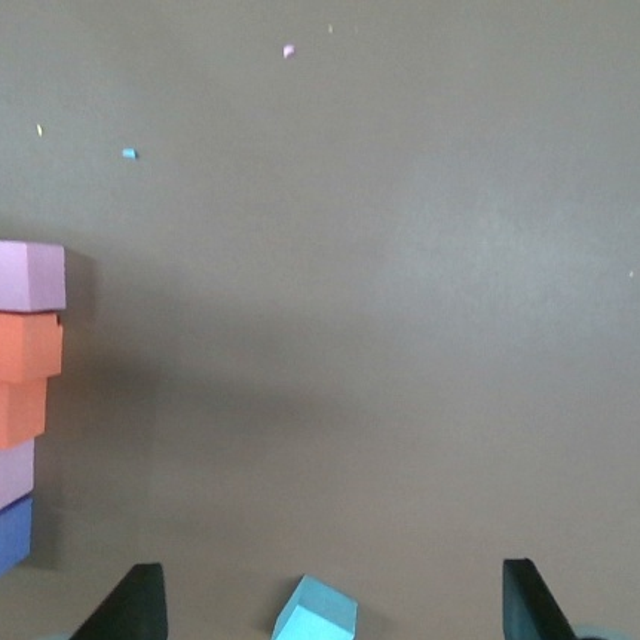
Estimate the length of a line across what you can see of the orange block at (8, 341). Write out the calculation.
Real size ≈ 5.9 cm
Endpoints: (7, 380), (10, 314)
Size in pixels = √((10 - 7)² + (380 - 314)²) = 66 px
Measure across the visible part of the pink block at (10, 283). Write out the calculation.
Real size ≈ 5.9 cm
Endpoints: (10, 241), (10, 311)
Size in pixels = 311 - 241 = 70 px
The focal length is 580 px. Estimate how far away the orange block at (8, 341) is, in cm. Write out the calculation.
Distance = focal length · real size / size in pixels = 580 · 5.9 / 66 = 51.8 cm
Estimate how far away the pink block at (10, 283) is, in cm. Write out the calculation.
Distance = focal length · real size / size in pixels = 580 · 5.9 / 70 = 48.9 cm
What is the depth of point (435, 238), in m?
0.54
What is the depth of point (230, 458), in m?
0.57
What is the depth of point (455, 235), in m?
0.54
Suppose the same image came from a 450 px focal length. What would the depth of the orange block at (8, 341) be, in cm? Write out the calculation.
Distance = focal length · real size / size in pixels = 450 · 5.9 / 66 = 40.2 cm
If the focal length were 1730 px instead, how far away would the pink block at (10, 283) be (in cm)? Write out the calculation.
Distance = focal length · real size / size in pixels = 1730 · 5.9 / 70 = 145.8 cm
